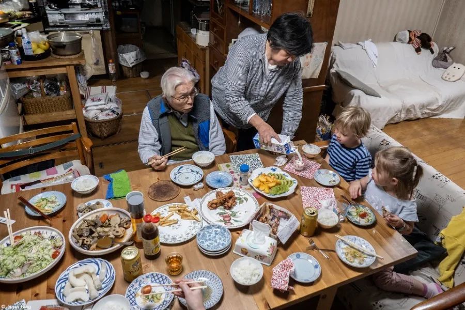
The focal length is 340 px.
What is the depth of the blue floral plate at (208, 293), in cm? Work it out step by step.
Edge pixels: (178, 297), (222, 296)
True size ≈ 17.0 cm
Size in the image = √((222 - 178)² + (297 - 296)²) = 44 px
Depth = focal length · true size / size in the image = 340 · 17.0 / 44 = 131.4 cm
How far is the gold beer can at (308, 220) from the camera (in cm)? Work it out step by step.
Edge pixels: (311, 206), (307, 237)
True size ≈ 14.1 cm
Size in the image = √((311 - 307)² + (237 - 206)²) = 31 px
Depth = focal length · true size / size in the image = 340 · 14.1 / 31 = 154.6 cm
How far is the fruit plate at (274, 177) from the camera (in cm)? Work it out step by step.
Edge pixels: (248, 182), (297, 182)
True size ≈ 27.8 cm
Size in the image = 297 - 248 = 49 px
Depth = focal length · true size / size in the image = 340 · 27.8 / 49 = 192.9 cm
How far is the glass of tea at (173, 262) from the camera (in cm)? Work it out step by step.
Edge pixels: (174, 252), (174, 276)
True size ≈ 9.6 cm
Size in the image = 276 - 252 = 24 px
Depth = focal length · true size / size in the image = 340 · 9.6 / 24 = 136.0 cm
